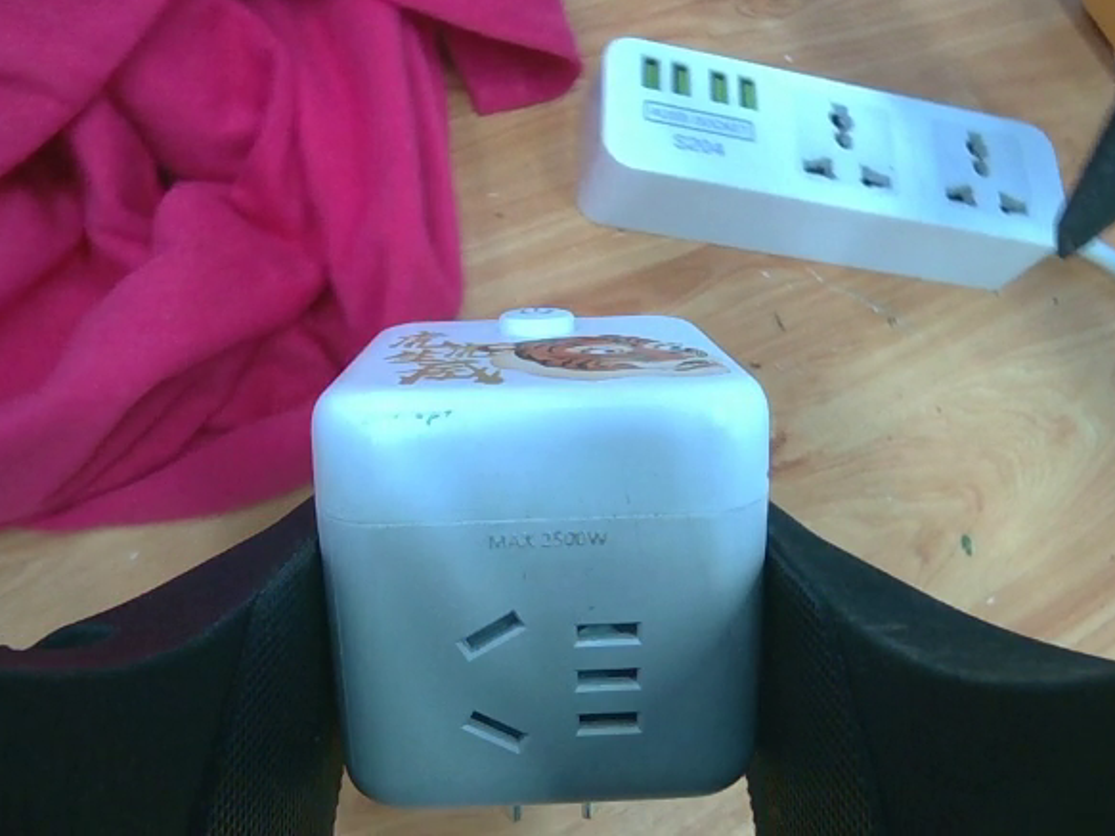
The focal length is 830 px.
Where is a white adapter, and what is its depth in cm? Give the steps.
Pixel: (542, 442)
Edges: (324, 562), (764, 549)
Span in pixels = sqrt((764 - 324)^2 + (562 - 549)^2) = 440 px
True span ≈ 5.3 cm
Depth = focal length * true span / span in pixels = 830 * 5.3 / 440 = 10.0 cm
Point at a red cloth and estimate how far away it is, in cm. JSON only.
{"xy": [90, 213], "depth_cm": 19.4}
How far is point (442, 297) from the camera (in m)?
0.188
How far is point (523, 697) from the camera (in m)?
0.100
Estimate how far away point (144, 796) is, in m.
0.066
